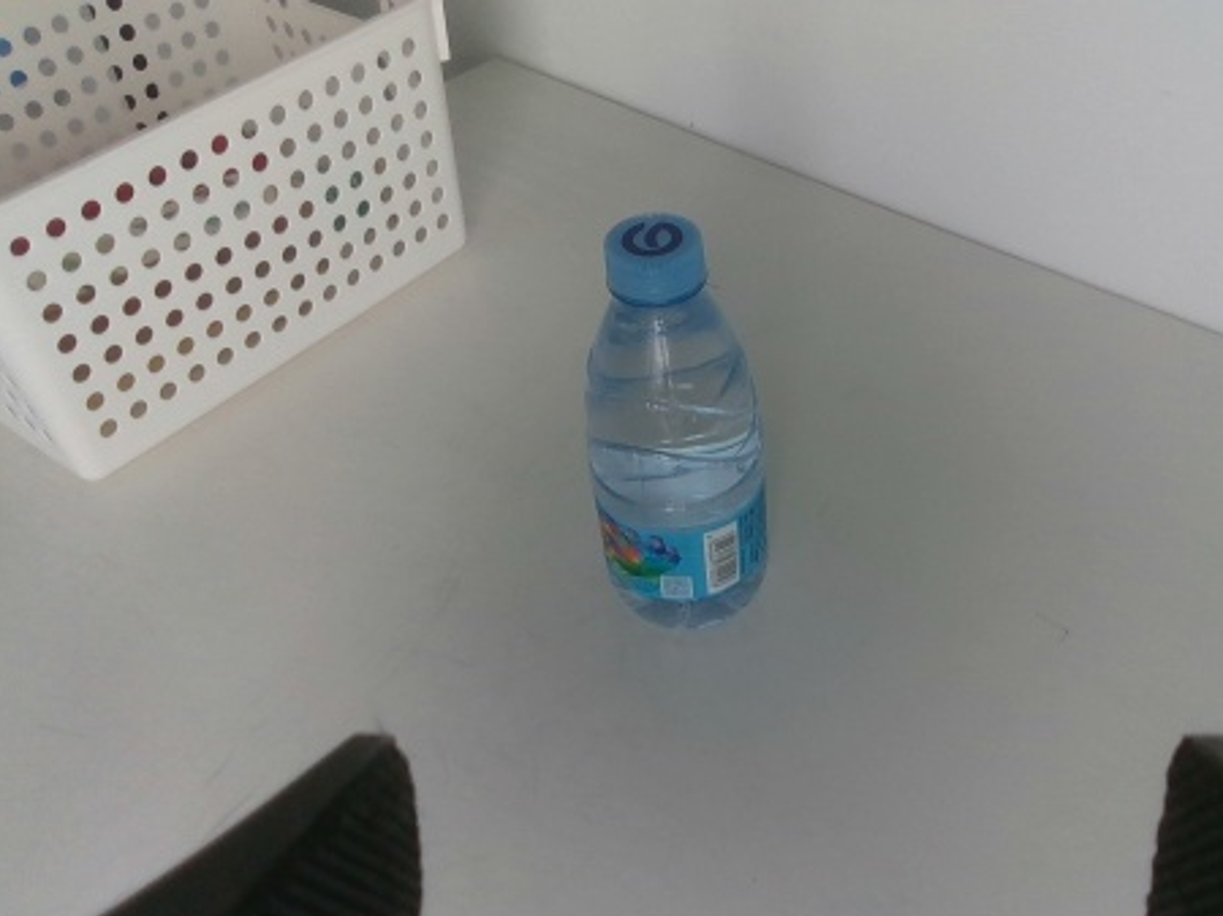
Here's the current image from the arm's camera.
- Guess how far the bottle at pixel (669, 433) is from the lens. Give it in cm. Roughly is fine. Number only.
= 41
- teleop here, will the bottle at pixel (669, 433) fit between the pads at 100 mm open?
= Yes
